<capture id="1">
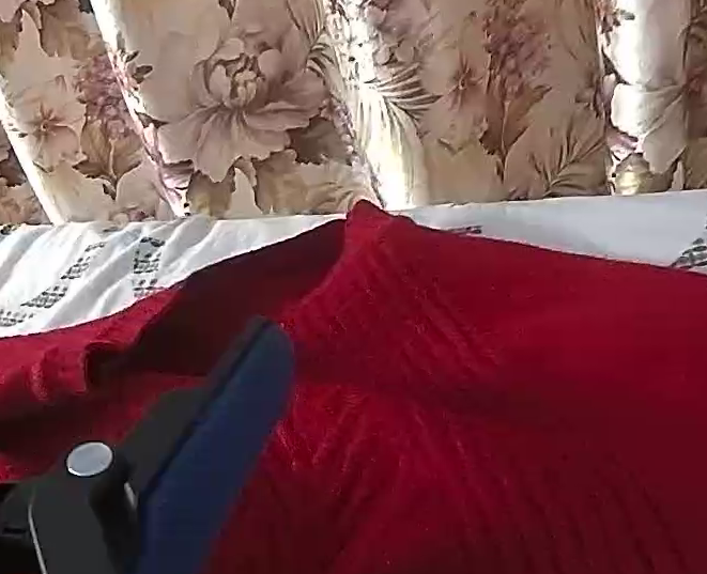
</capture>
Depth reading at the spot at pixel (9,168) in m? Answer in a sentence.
In this image, the depth of the spot at pixel (9,168) is roughly 0.831 meters.
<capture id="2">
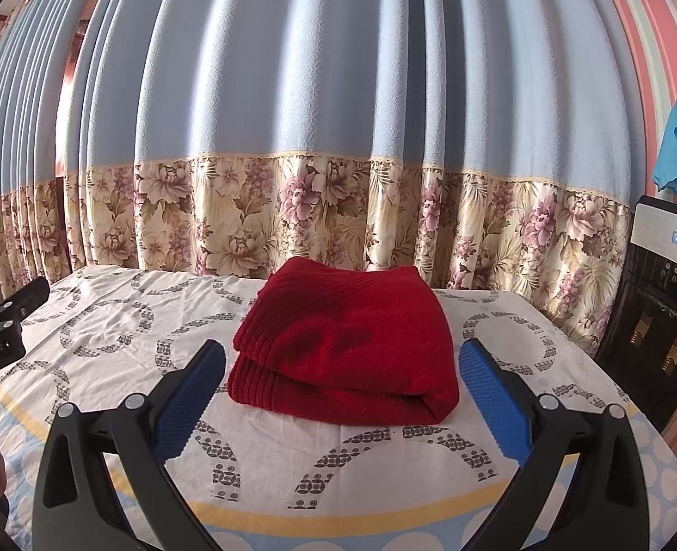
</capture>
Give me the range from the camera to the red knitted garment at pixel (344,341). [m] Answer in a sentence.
The image puts the red knitted garment at pixel (344,341) at a depth of 0.251 meters.
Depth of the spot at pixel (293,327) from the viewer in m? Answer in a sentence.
From where the picture was taken, the spot at pixel (293,327) is about 0.249 meters away.
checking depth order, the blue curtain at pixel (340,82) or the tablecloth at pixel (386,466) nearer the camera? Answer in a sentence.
In the comparison between the blue curtain at pixel (340,82) and the tablecloth at pixel (386,466), the closer to the camera is the tablecloth.
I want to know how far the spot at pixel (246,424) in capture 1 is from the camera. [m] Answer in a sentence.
Along the camera's viewing axis, the spot at pixel (246,424) in capture 1 is 0.112 meters out.
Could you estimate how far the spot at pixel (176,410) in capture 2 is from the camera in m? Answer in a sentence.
The distance between the camera and the spot at pixel (176,410) in capture 2 comes out to 0.065 meters.
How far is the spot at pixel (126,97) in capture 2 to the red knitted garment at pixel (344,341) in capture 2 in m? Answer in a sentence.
From the spot at pixel (126,97) in capture 2 to the red knitted garment at pixel (344,341) in capture 2 it is 0.907 meters.
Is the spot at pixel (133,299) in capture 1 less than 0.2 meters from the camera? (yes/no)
no
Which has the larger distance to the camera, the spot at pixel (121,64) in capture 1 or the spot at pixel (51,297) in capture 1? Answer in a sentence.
As for the spot at pixel (121,64) in capture 1 and the spot at pixel (51,297) in capture 1, the farther away is the spot at pixel (121,64) in capture 1.
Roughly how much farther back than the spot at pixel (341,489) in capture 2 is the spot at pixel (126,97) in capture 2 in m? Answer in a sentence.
Taking the spot at pixel (341,489) in capture 2 as the reference, the spot at pixel (126,97) in capture 2 is farther away by 0.370 meters.
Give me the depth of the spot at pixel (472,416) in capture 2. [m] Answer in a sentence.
The z-distance from the camera to the spot at pixel (472,416) in capture 2 is 0.240 meters.
